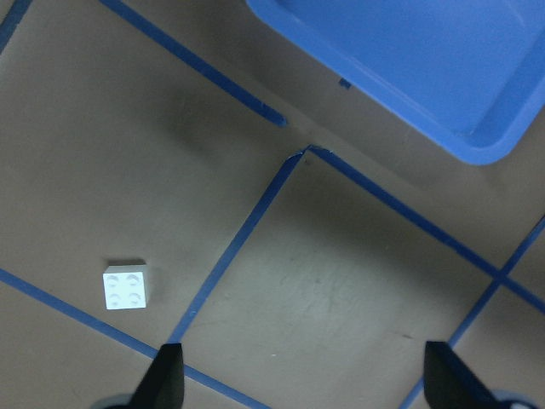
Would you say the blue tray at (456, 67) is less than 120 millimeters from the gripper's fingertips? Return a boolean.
false
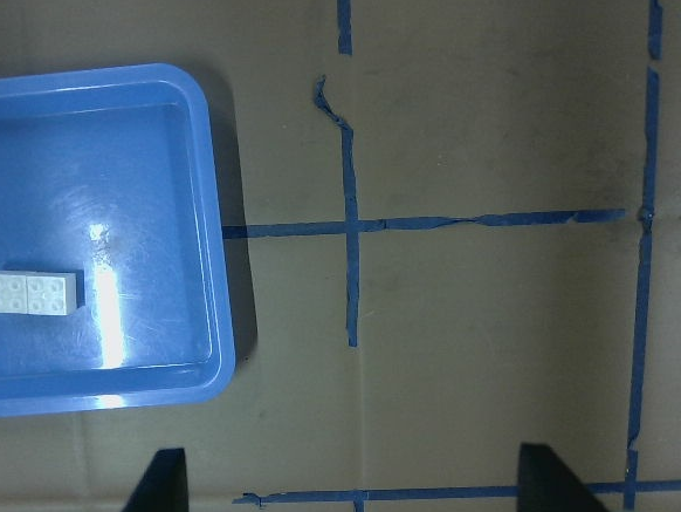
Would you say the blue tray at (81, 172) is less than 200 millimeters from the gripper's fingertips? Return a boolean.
false
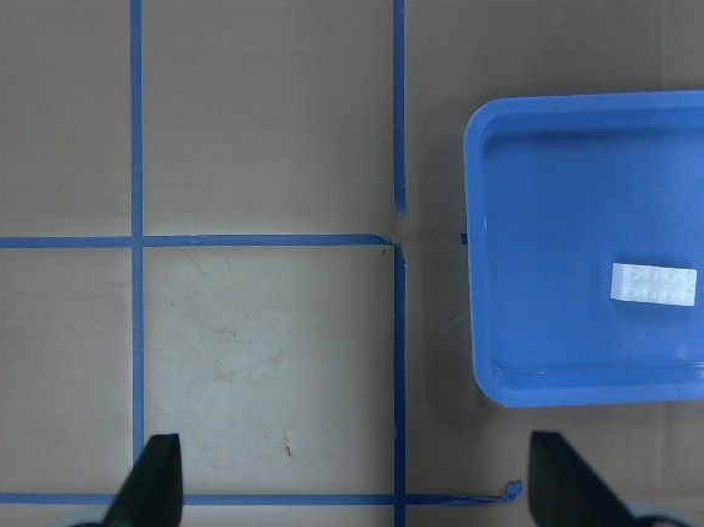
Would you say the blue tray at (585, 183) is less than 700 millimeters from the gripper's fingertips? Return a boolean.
true
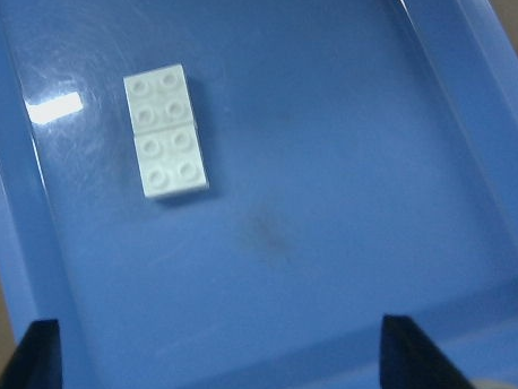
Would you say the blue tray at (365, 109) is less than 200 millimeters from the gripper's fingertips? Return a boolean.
true
